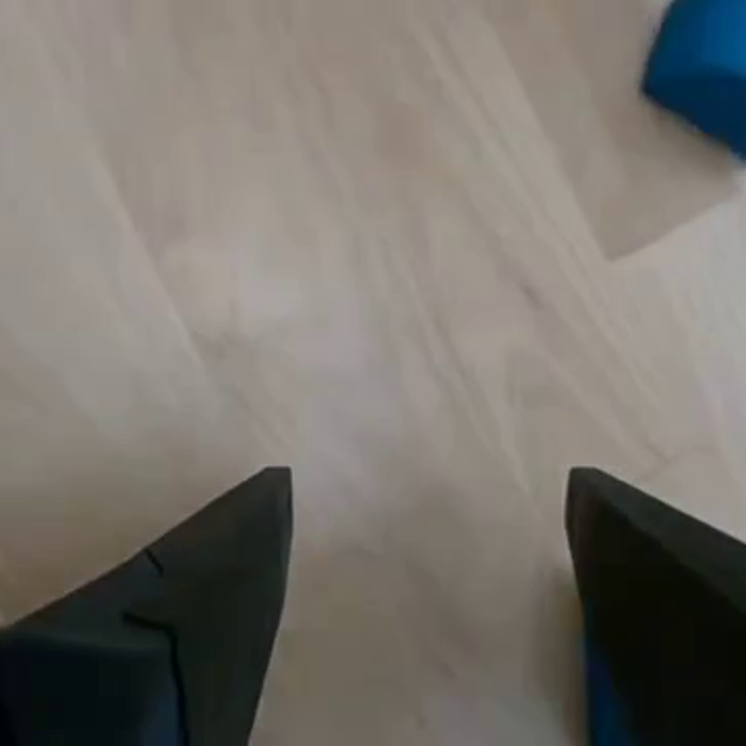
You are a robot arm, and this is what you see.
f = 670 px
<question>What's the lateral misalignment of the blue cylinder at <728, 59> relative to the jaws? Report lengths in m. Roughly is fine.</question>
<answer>0.07 m right.</answer>
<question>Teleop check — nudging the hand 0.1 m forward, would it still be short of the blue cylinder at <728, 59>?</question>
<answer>No.</answer>
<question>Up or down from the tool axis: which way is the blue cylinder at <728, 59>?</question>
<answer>Up.</answer>
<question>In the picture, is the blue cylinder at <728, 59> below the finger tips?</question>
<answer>No.</answer>
